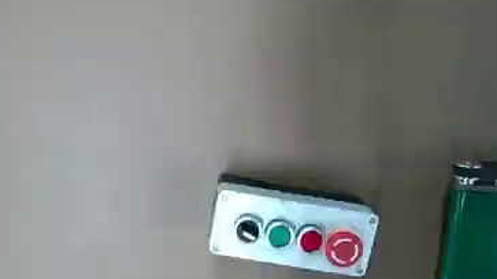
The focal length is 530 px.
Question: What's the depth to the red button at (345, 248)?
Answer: The camera is 543 millimetres from the red button at (345, 248).

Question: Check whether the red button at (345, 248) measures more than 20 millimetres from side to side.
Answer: yes

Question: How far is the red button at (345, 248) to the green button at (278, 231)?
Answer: That's roughly 70 millimetres.

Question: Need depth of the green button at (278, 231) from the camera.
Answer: Somewhere near 548 millimetres.

